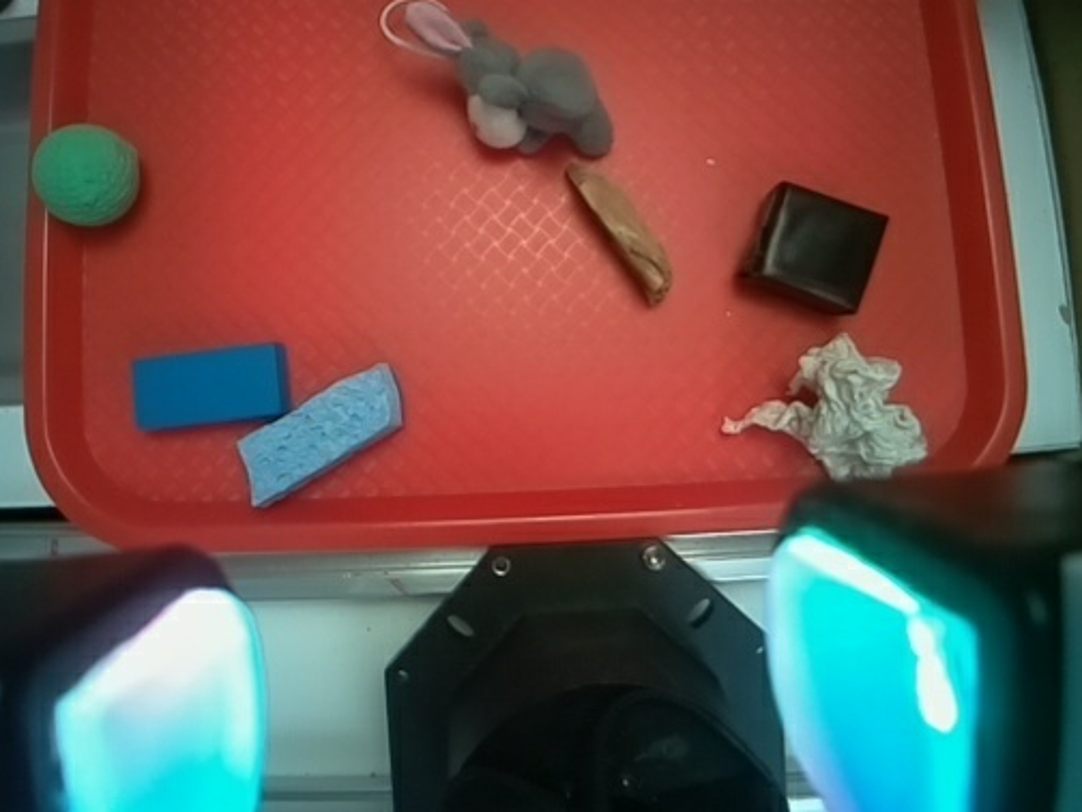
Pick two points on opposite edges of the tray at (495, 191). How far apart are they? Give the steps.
Real size ≈ 40.7 cm
Edge pixels: (29, 209), (999, 173)
Apparent size = sqrt((999 - 29)^2 + (209 - 173)^2) = 971 px
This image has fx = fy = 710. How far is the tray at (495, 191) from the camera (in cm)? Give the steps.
Distance from the camera = focal length * real size / apparent size = 710 * 40.7 / 971 = 29.8 cm
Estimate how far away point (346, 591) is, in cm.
28.6
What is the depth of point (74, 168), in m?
0.271
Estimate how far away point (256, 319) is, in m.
0.293
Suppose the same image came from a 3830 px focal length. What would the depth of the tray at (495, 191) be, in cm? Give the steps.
Distance from the camera = focal length * real size / apparent size = 3830 * 40.7 / 971 = 160.5 cm
